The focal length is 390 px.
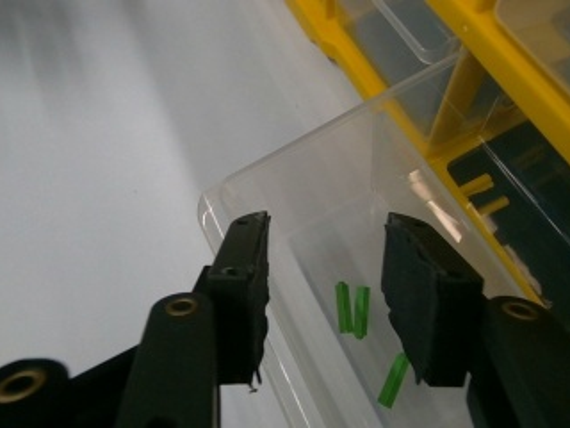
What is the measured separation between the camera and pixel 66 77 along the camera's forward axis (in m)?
0.317

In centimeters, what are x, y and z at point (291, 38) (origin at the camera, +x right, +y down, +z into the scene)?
(0.5, -13.3, 29.3)

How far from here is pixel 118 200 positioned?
0.266 m

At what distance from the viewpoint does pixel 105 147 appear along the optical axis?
0.933ft

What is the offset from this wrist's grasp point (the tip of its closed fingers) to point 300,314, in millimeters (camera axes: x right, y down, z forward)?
(-1, 51, 107)

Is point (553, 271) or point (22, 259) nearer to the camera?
point (553, 271)

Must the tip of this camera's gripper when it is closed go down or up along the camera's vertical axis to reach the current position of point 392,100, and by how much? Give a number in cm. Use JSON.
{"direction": "up", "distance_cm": 4.9}

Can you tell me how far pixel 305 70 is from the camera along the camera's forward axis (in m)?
0.280

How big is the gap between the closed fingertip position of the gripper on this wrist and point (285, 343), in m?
0.120

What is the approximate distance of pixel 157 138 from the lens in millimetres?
279

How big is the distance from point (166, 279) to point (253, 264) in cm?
17.4

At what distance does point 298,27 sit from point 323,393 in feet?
0.836

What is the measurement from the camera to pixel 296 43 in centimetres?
29.0

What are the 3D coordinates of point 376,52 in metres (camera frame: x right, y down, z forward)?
(0.054, -0.094, 0.226)

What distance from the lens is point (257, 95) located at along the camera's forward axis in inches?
10.99

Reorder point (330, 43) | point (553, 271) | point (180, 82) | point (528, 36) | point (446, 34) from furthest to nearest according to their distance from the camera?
point (180, 82), point (330, 43), point (553, 271), point (446, 34), point (528, 36)

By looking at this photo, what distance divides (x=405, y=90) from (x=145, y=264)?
0.607 ft

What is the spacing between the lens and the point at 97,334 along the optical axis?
23.4cm

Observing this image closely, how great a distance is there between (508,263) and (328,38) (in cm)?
17.7

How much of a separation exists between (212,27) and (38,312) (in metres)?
0.243

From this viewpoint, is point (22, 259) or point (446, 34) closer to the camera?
point (446, 34)

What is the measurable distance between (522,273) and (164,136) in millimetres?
240

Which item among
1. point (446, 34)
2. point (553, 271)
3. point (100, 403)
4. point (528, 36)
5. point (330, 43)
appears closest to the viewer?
point (100, 403)

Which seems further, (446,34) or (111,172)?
(111,172)

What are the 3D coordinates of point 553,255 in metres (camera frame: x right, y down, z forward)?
(0.136, 0.021, 0.194)

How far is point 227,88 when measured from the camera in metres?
0.286

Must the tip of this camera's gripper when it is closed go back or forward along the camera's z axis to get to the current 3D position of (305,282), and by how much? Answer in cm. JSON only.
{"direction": "forward", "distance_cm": 11.3}
